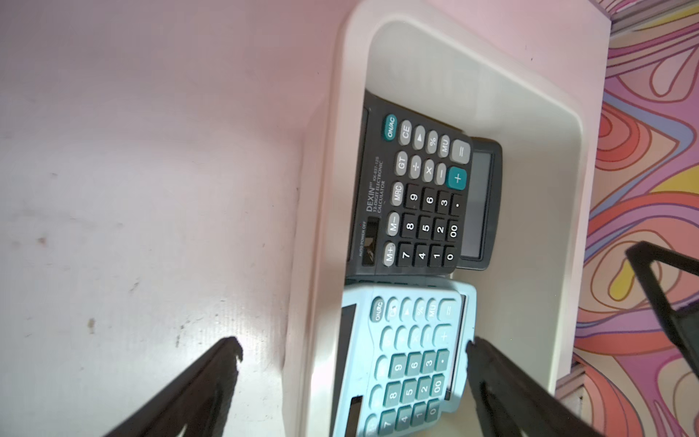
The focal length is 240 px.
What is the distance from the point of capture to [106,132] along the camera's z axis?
0.172 metres

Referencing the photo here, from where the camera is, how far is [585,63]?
466 mm

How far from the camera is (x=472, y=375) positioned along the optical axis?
0.303ft

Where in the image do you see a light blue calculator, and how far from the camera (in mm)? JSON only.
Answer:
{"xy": [408, 363], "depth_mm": 201}

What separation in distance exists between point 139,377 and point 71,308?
0.069 meters

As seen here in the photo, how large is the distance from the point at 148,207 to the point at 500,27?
1.544 ft

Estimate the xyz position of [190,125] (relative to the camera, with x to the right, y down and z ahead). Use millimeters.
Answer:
(-127, -66, 194)

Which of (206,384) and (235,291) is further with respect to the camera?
(235,291)

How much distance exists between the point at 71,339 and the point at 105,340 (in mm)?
19

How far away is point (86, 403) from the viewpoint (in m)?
0.180

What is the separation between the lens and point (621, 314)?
0.527 m

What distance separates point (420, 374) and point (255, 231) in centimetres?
18.4

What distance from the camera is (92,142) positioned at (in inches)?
6.67

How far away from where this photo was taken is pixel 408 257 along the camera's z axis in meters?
0.194

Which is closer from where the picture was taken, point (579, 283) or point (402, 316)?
point (402, 316)

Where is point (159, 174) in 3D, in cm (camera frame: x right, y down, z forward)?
(-14.7, -2.9, 18.7)

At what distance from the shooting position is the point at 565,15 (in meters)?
0.423

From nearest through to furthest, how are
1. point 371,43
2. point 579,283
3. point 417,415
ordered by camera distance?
point 371,43
point 417,415
point 579,283
